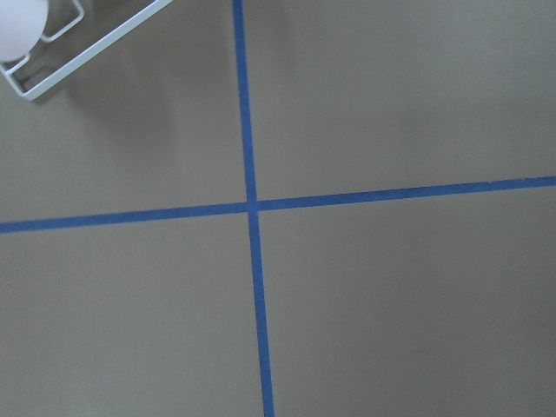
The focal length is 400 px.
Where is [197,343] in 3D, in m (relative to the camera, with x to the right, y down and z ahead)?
(-0.080, 0.131, 0.400)

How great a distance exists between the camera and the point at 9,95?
15.97 inches

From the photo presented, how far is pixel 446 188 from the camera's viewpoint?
404mm

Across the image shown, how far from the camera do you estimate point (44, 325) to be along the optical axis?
0.40 metres

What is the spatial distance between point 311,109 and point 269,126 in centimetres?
4.5

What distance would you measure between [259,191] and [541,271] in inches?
11.66

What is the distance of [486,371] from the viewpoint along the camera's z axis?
0.41 metres

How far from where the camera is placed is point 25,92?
417 millimetres

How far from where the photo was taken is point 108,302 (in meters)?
0.40

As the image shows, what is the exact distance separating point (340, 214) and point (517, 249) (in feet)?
0.59

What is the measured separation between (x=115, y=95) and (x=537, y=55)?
16.92 inches

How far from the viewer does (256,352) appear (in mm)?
402

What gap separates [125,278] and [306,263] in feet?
0.59

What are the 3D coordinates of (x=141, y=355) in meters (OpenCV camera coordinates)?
(-0.135, 0.143, 0.398)

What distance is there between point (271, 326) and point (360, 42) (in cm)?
29.8

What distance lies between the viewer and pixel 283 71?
40.4cm

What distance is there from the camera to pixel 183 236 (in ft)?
1.32

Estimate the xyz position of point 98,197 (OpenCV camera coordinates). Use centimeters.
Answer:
(-18.0, -1.3, 40.5)
